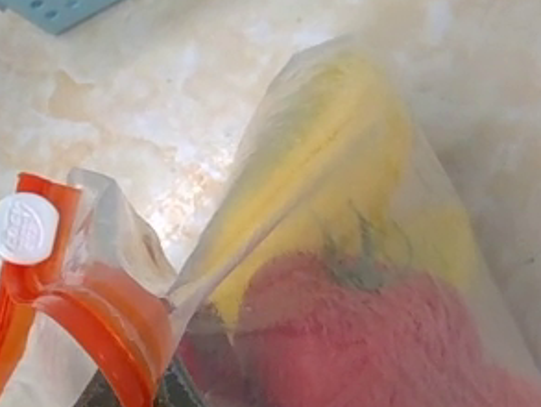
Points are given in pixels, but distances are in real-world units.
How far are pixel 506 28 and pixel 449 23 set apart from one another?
27 millimetres

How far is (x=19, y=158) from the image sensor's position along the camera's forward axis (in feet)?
1.578

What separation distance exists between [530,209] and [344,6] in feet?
0.474

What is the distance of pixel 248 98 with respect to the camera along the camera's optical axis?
444 mm

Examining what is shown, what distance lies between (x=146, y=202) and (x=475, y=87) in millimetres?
182

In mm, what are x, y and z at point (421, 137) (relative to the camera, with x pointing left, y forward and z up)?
(-70, 396, 31)

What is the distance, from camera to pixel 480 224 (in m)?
0.394

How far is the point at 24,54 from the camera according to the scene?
49.8 cm

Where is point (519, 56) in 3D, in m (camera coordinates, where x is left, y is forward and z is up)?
(-0.118, 0.407, 0.070)

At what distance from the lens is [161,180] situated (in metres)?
0.449

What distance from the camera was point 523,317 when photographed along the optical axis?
1.241 ft

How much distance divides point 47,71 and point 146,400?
41.3 cm

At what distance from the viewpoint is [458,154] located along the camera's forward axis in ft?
1.326

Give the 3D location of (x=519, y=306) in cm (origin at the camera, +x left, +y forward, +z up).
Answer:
(-11.2, 38.0, -4.7)

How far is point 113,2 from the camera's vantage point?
0.478 metres

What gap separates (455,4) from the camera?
0.423 m
